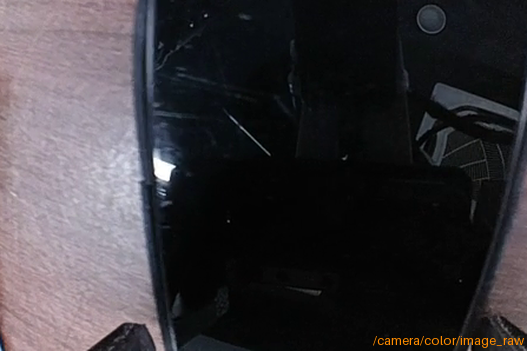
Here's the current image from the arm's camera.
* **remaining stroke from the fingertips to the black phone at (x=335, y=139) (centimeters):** 0.9
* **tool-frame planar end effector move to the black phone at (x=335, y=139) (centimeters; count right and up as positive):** [+0.4, +5.5]
